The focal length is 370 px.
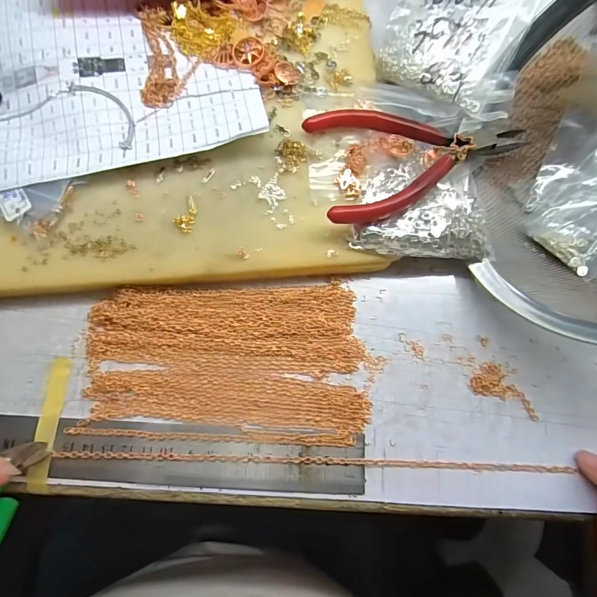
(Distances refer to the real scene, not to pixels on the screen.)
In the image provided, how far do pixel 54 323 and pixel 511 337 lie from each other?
0.256m

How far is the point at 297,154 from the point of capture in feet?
0.711

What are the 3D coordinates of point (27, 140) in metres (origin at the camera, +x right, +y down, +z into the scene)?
(-0.155, -0.090, 0.215)

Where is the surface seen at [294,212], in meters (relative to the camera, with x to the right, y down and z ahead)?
(-0.002, -0.048, 0.209)

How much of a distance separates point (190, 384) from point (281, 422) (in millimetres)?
53

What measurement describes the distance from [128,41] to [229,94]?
75mm

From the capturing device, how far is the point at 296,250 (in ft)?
0.666

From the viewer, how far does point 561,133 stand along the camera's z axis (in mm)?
217

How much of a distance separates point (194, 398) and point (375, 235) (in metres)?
0.129

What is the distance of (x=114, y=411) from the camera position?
19.6 centimetres

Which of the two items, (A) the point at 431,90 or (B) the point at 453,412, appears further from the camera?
(A) the point at 431,90

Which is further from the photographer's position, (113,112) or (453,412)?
(113,112)

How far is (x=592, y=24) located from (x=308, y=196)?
221 mm

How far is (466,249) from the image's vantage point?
0.200 metres

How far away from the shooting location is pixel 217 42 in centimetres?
23.6

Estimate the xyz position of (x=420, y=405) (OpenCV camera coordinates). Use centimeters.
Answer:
(6.5, 5.8, 19.7)

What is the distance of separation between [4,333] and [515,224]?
301mm

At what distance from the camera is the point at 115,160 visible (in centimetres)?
20.9

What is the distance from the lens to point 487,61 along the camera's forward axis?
206 millimetres

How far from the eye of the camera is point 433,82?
219 millimetres

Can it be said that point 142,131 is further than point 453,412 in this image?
Yes
